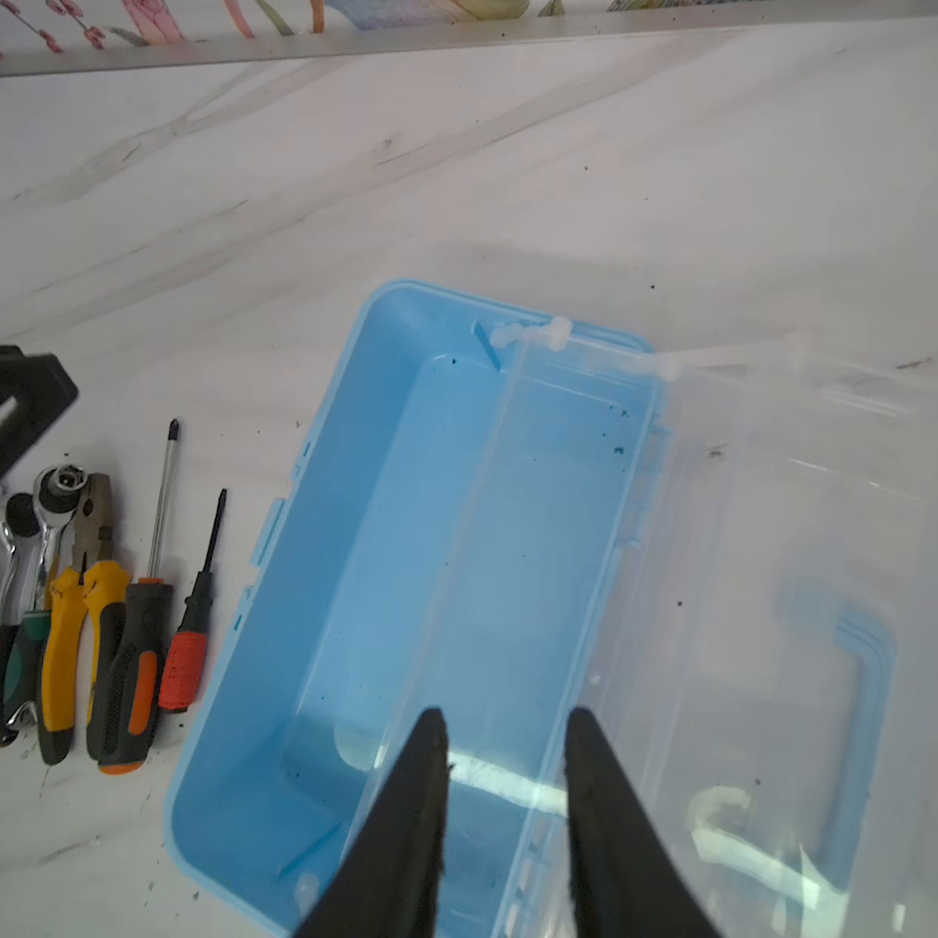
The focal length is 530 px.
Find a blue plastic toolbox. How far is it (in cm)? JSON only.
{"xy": [574, 519], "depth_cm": 28.8}
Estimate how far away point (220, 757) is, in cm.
25.3
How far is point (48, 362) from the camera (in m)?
0.17
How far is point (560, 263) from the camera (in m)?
0.33
